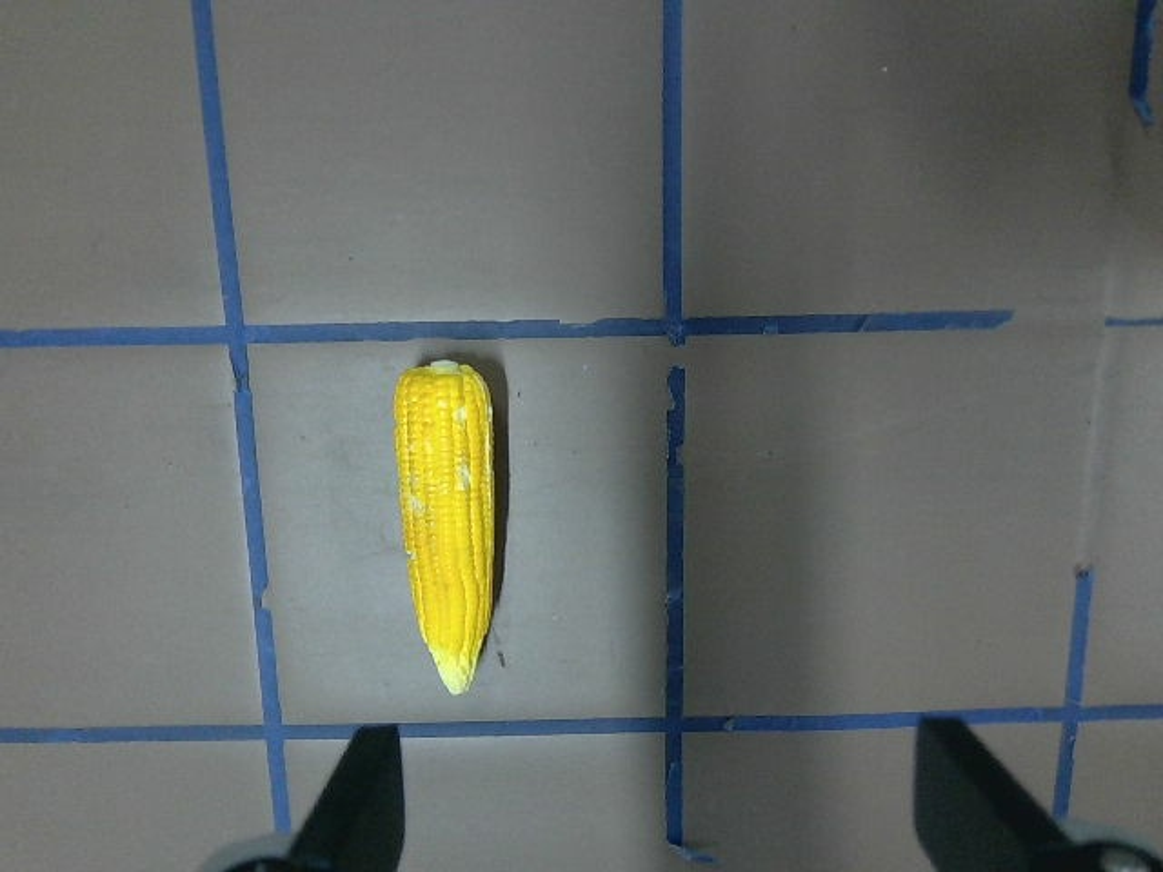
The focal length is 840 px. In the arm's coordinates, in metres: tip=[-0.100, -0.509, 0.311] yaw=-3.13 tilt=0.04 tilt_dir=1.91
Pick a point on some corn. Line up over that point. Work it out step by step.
Corn: at (442, 398)
Where the gripper would land: (604, 455)
Gap right in the picture ≈ -0.082 m
Gap up in the picture ≈ 0.038 m
Picture right, in the arm's axes = (cos(yaw), sin(yaw)) = (cos(-3.13), sin(-3.13)) = (-1.000, -0.012)
Picture up, in the arm's axes = (-sin(yaw), cos(yaw)) = (0.012, -1.000)
Move = gap right * picture right + gap up * picture up = -0.082 * (-1.000, -0.012) + 0.038 * (0.012, -1.000) = (0.082, -0.037) m
Goal = tip + move = (-0.100, -0.509) + (0.082, -0.037) = (-0.018, -0.546) m
Length of the move = sqrt(0.082^2 + (-0.037)^2) = 0.090 m
Lined up before the move (within 0.02 m)? 0.090 >= 0.02, so no
